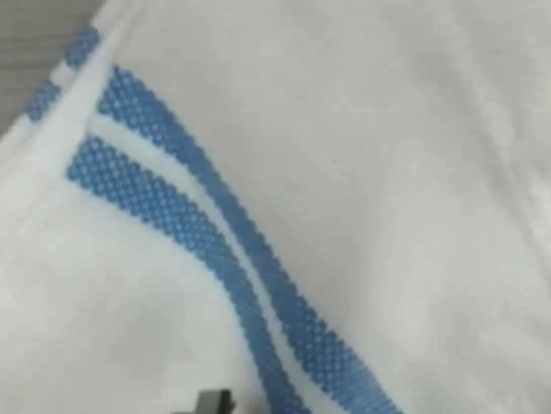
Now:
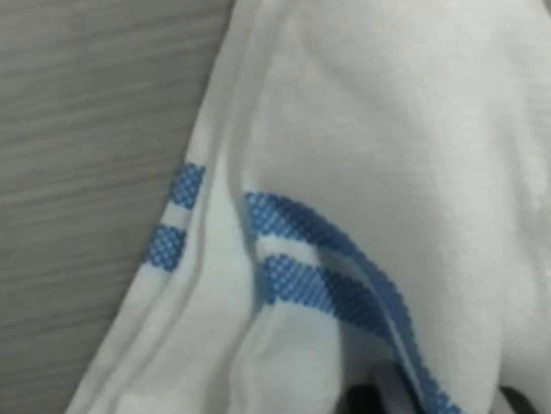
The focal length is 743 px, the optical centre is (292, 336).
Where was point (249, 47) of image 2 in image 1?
out of view
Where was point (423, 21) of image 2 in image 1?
out of view
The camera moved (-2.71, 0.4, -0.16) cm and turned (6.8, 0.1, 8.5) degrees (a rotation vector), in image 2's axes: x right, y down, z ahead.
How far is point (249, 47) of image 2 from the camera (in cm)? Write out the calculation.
Same point in image 1: out of view, so can't triangulate
Depth by eye: about 15.1 cm
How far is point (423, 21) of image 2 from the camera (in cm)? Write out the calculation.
Same point in image 1: out of view, so can't triangulate
Depth by eye: about 14.0 cm
